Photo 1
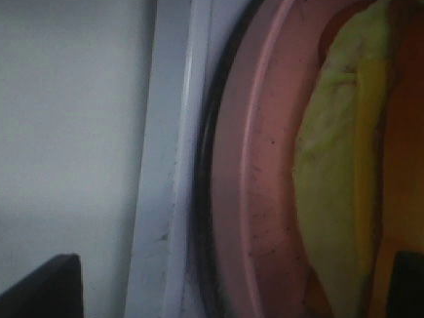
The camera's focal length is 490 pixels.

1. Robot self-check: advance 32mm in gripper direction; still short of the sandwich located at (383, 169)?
yep
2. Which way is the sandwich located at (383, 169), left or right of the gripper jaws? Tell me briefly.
It's right for the sandwich located at (383, 169).
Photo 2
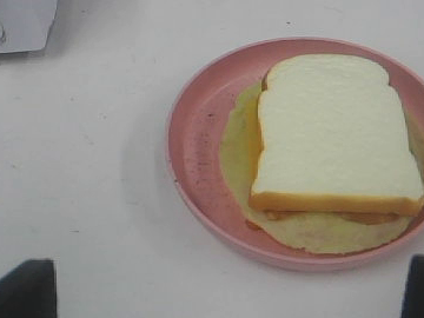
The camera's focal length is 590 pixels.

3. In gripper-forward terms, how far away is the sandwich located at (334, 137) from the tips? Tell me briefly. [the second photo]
Around 268mm to go.
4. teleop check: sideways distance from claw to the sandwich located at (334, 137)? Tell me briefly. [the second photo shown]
Just about 76mm to the right.
